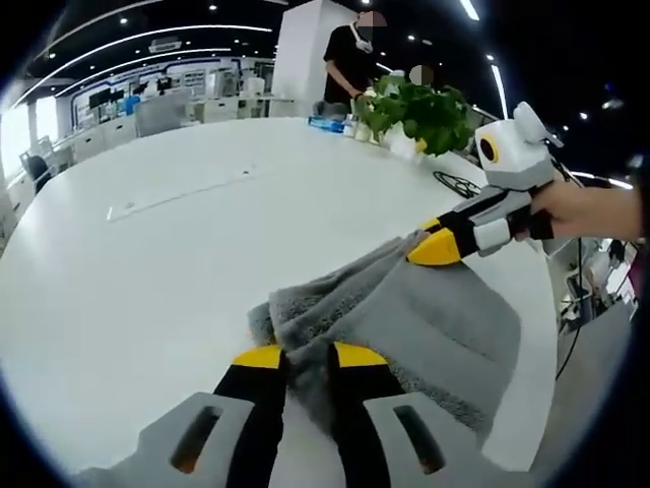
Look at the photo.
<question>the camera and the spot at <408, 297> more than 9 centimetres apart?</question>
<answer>Yes</answer>
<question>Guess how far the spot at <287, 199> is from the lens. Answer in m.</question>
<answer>It's about 0.284 metres away.</answer>
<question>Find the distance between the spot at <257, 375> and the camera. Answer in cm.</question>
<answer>It's 7.6 centimetres away.</answer>
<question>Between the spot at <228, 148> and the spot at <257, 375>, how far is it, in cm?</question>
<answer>That's roughly 47.9 centimetres.</answer>
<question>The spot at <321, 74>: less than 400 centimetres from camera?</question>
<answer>Yes</answer>
